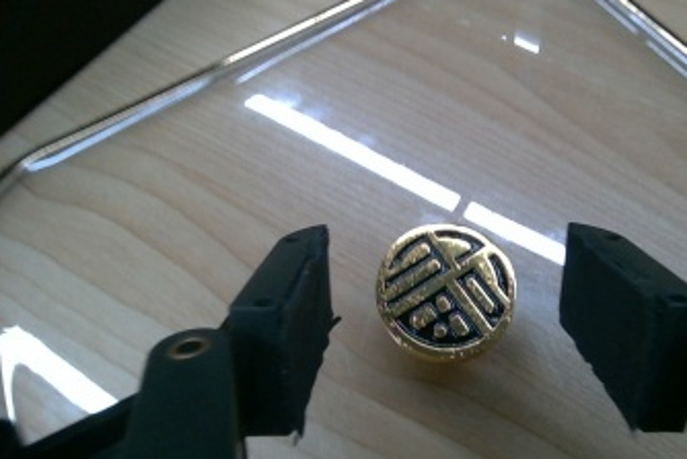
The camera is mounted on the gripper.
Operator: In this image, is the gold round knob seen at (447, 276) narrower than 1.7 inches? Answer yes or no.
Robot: yes
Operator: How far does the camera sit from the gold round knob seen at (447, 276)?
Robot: 9.0 centimetres
